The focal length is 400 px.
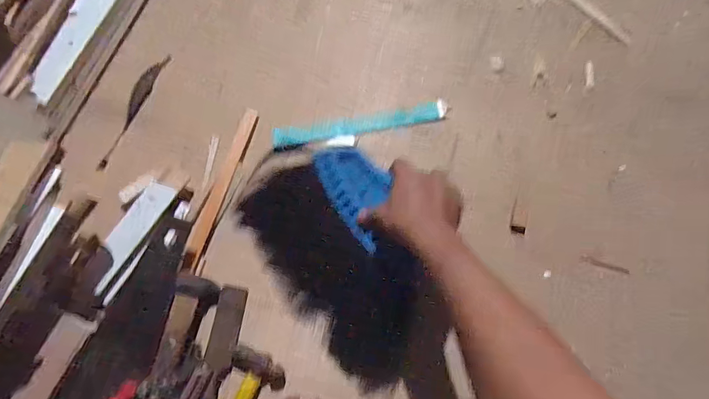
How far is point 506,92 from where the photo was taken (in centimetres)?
67.5

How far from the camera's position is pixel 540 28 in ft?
2.332

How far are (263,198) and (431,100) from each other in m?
0.325

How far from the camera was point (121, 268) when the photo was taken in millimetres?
564

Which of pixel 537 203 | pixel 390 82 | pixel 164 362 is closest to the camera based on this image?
pixel 164 362

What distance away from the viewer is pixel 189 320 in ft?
1.814

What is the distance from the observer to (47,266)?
0.463 meters

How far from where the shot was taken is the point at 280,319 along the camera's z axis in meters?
0.575

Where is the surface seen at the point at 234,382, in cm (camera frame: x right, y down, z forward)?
(-16.3, 24.7, 54.1)

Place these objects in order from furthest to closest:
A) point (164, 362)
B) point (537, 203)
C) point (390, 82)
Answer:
point (390, 82), point (537, 203), point (164, 362)

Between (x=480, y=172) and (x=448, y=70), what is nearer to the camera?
(x=480, y=172)

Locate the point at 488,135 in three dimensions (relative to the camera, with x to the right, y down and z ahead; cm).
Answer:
(21.9, -10.4, 65.5)

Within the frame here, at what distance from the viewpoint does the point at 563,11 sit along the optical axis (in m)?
0.710

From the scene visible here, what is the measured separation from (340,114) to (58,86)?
458mm

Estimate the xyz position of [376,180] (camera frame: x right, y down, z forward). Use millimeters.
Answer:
(30, -26, 540)

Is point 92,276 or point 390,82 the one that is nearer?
point 92,276

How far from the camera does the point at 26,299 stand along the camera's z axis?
1.479 feet

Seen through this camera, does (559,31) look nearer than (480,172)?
No

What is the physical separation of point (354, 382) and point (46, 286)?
1.295 feet

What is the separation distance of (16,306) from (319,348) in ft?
1.174

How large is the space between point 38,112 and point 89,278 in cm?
27.3

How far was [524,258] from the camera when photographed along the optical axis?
0.586 m

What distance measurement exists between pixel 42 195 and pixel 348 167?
14.26 inches
